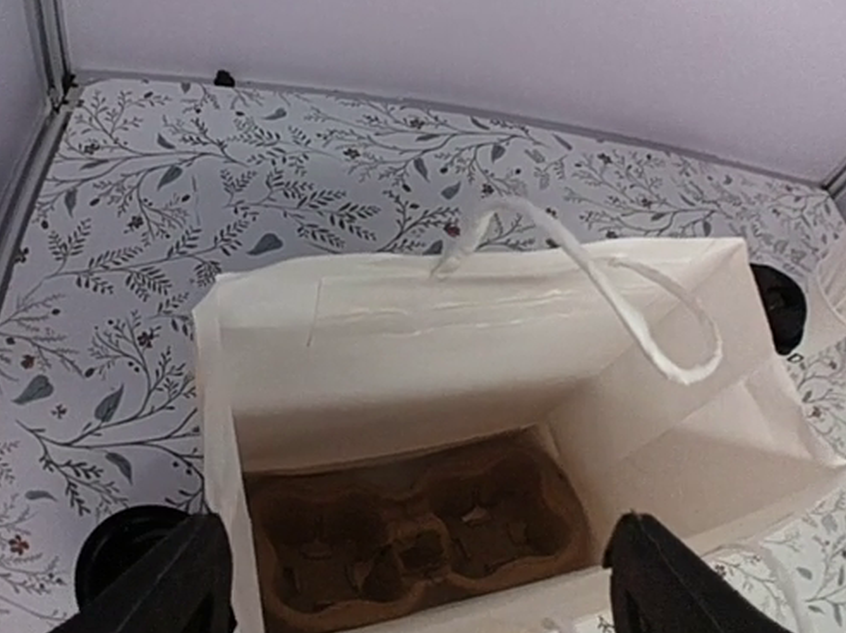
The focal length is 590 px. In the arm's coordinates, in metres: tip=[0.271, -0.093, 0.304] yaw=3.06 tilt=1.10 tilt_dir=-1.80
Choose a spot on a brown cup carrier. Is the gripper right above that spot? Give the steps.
Brown cup carrier: at (352, 553)
Where the gripper would land: (297, 598)
Gap right in the picture ~ 0.036 m
Gap up in the picture ~ 0.034 m
Picture right, in the arm's axes = (cos(yaw), sin(yaw)) = (cos(3.06), sin(3.06)) = (-0.997, 0.082)
Picture up, in the arm's axes = (-sin(yaw), cos(yaw)) = (-0.082, -0.997)
Move = gap right * picture right + gap up * picture up = 0.036 * (-0.997, 0.082) + 0.034 * (-0.082, -0.997) = (-0.039, -0.031) m
Target = tip + move = (0.271, -0.093) + (-0.039, -0.031) = (0.232, -0.124) m
Distance to move = sqrt((-0.039)**2 + (-0.031)**2) = 0.050 m
Lined up (within 0.02 m)? 0.050 >= 0.02, so no
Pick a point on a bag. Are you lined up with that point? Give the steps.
Bag: at (345, 359)
Where the gripper would land: (297, 598)
Gap right in the picture ~ -0.001 m
Gap up in the picture ~ 0.086 m
Picture right, in the arm's axes = (cos(yaw), sin(yaw)) = (cos(3.06), sin(3.06)) = (-0.997, 0.082)
Picture up, in the arm's axes = (-sin(yaw), cos(yaw)) = (-0.082, -0.997)
Move = gap right * picture right + gap up * picture up = -0.001 * (-0.997, 0.082) + 0.086 * (-0.082, -0.997) = (-0.006, -0.086) m
Target = tip + move = (0.271, -0.093) + (-0.006, -0.086) = (0.265, -0.179) m
Distance to move = sqrt((-0.006)**2 + (-0.086)**2) = 0.086 m
Lined up (within 0.02 m)? 0.086 >= 0.02, so no
